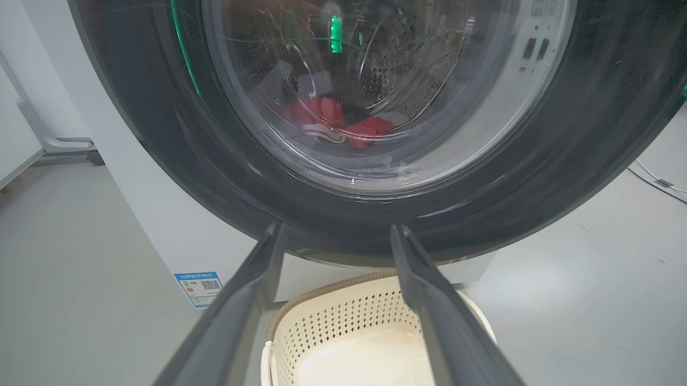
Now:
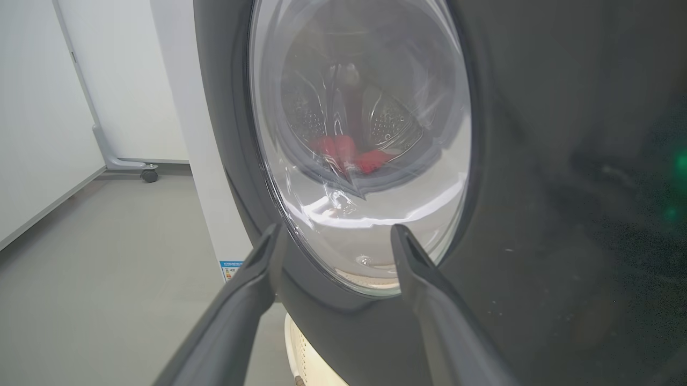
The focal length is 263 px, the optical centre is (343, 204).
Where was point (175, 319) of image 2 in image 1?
[128, 350]
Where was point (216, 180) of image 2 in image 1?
[147, 172]
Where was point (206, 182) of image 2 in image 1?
[133, 174]
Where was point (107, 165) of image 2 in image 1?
[45, 148]
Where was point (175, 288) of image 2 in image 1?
[127, 307]
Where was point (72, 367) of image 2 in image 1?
out of view
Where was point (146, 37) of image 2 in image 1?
out of view
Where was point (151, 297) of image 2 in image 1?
[96, 323]
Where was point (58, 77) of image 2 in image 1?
out of view
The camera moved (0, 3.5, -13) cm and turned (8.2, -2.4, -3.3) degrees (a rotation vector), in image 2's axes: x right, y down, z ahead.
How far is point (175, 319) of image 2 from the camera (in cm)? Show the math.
Same point in image 1: (128, 350)
Lens distortion: too large to triangulate
Depth: about 48.2 cm
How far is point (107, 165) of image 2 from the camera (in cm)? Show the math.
Same point in image 1: (45, 148)
Lens distortion: too large to triangulate
Depth: about 99.8 cm
